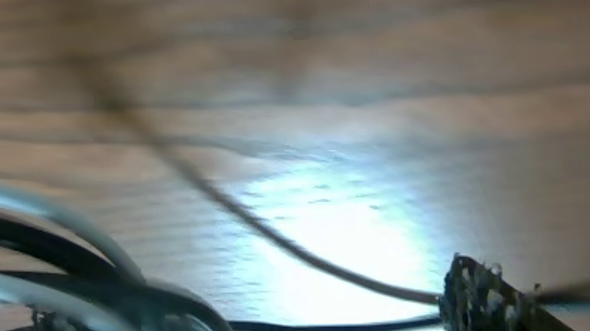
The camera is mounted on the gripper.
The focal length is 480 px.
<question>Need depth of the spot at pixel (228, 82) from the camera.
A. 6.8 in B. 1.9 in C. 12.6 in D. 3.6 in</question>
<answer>A. 6.8 in</answer>
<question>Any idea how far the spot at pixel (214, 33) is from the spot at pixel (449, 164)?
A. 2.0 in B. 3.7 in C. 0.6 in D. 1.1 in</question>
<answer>B. 3.7 in</answer>
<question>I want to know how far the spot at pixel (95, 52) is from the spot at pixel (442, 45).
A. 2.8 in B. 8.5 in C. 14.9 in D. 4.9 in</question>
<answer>D. 4.9 in</answer>
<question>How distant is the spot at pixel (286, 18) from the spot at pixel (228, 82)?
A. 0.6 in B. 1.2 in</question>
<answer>B. 1.2 in</answer>
